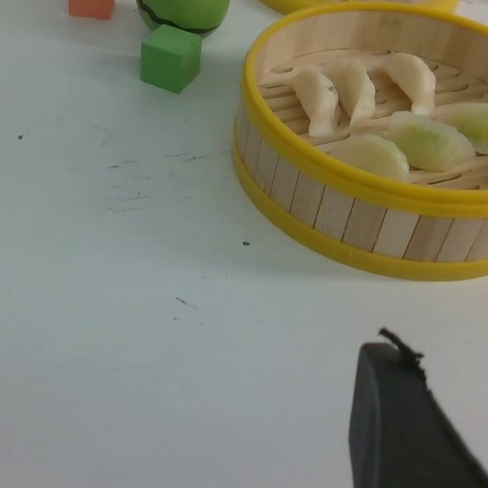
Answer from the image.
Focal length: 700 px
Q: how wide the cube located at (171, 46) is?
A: 4.7 centimetres
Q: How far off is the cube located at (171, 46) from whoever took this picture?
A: The camera is 52.5 centimetres from the cube located at (171, 46).
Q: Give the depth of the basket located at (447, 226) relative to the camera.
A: 38.4 centimetres.
